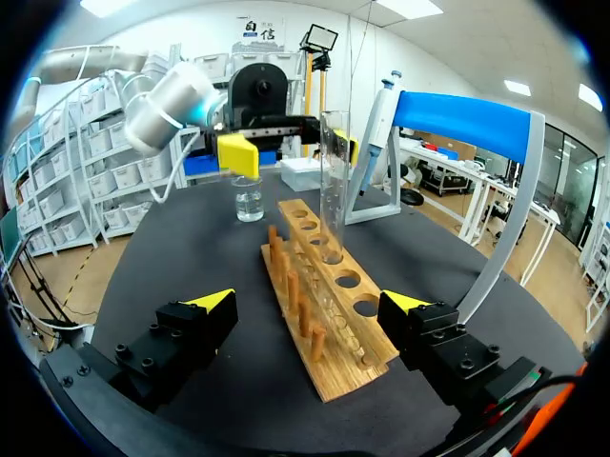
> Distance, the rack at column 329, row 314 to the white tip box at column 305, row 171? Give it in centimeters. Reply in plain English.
Straight line: 40.8 centimeters.
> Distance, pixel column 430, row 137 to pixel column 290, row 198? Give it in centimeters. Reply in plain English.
Straight line: 313.7 centimeters.
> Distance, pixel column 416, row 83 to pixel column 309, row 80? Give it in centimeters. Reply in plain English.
Straight line: 236.9 centimeters.
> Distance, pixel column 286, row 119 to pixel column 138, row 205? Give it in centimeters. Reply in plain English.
Straight line: 203.4 centimeters.
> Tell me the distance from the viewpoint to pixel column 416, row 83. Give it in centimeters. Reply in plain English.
Depth: 243.1 centimeters.
